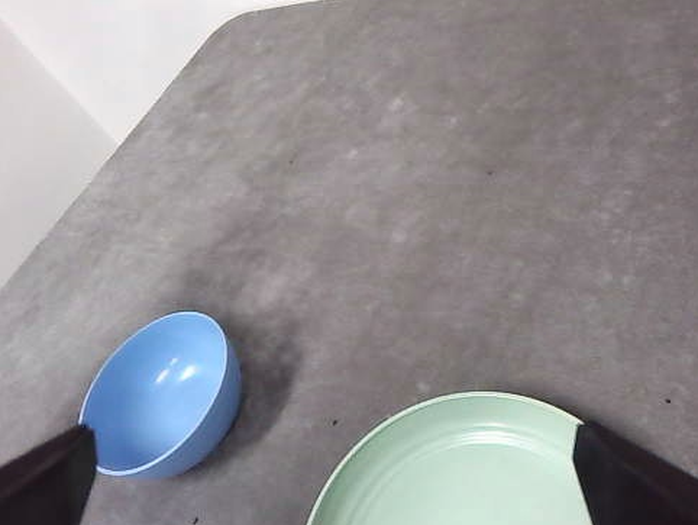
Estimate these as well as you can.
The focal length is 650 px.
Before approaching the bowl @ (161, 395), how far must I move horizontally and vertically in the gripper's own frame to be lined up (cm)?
left 14.3 and down 20.7
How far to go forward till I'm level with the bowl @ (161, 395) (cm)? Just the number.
36.8
